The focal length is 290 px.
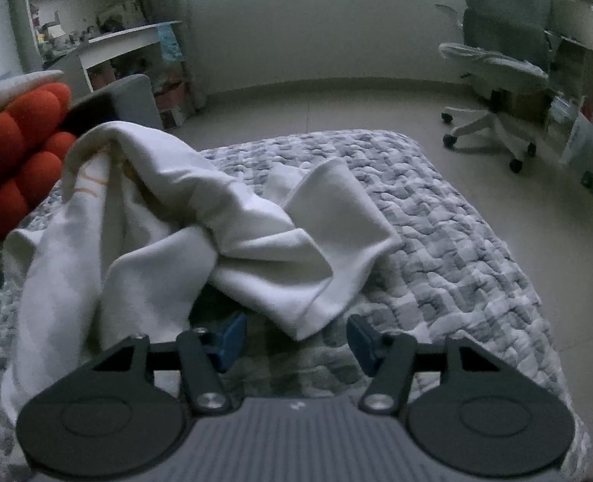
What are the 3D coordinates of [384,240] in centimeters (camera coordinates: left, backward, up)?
(-6.4, -20.2, 0.1)

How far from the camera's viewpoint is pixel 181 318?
163 mm

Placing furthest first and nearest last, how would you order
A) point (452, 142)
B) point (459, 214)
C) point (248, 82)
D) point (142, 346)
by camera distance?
point (248, 82), point (452, 142), point (459, 214), point (142, 346)

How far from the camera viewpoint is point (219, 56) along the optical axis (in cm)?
174.3

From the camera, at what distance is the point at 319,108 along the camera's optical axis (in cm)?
162.4

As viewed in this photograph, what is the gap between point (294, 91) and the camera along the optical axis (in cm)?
193.4

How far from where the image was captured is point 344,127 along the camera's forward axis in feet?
4.56

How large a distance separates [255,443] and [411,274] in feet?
0.56

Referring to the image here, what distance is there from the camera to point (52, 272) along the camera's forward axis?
118 millimetres

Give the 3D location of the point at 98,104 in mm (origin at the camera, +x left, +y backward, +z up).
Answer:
(472, -503, 330)

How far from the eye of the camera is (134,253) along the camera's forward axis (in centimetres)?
14.7

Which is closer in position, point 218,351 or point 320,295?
point 218,351

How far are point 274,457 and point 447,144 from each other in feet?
4.57

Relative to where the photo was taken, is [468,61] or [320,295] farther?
[468,61]

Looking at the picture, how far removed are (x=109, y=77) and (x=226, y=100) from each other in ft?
3.15

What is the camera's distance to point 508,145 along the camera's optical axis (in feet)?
3.30

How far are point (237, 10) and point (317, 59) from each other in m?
0.70

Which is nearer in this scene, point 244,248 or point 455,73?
point 244,248

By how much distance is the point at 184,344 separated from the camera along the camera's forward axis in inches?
3.42

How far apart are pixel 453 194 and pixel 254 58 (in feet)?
6.67

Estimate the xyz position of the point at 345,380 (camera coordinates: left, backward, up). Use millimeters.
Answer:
(-28, -147, -79)

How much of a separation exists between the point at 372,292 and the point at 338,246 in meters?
0.05

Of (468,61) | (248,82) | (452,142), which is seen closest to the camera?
(468,61)
